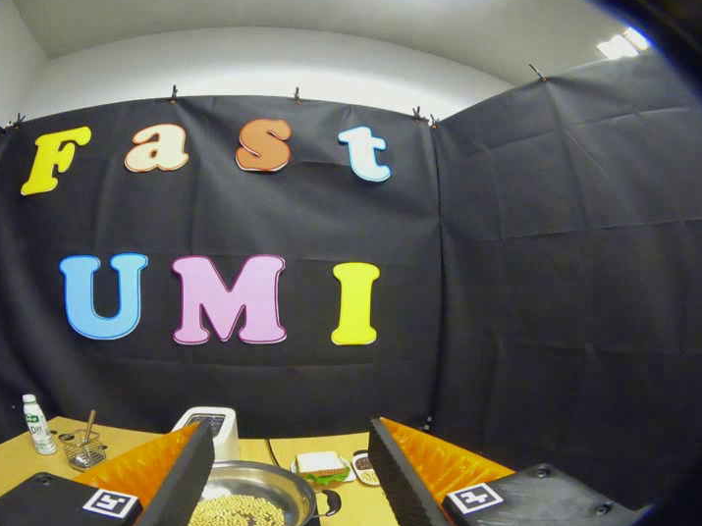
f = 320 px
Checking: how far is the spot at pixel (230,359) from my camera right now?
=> approx. 895 mm
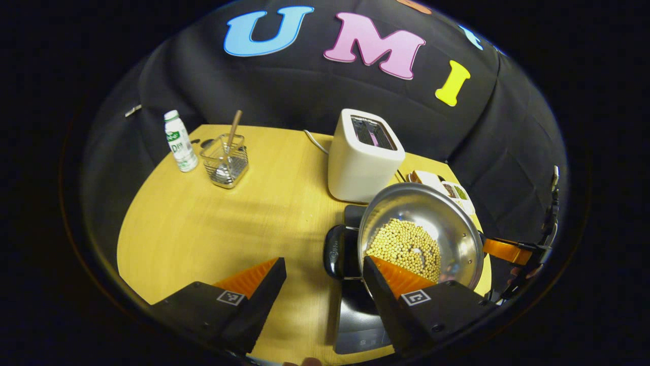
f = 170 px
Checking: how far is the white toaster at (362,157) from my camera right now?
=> approx. 269 mm
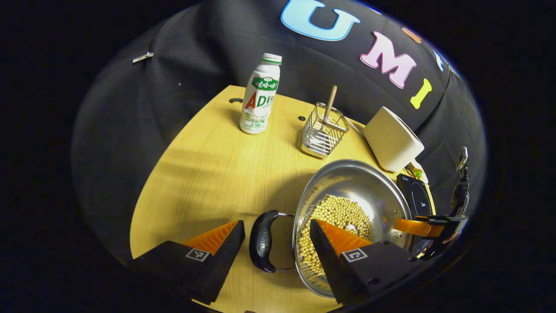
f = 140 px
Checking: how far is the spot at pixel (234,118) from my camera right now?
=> approx. 312 mm
